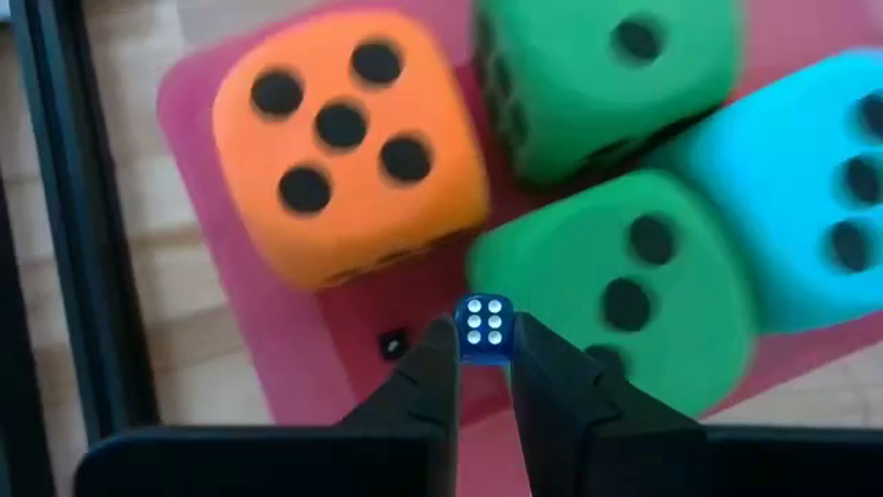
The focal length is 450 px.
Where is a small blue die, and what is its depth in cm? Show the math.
Location: (483, 312)
Edges: (484, 294), (484, 363)
Apparent size = 363 - 294 = 69 px
Physical size ~ 1.6 cm
Distance = focal length * physical size / apparent size = 450 * 1.6 / 69 = 10.4 cm
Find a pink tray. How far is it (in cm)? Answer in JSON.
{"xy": [323, 370], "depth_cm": 21.6}
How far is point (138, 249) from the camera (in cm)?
22.1
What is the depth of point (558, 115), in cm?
15.0
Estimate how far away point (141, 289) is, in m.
0.220
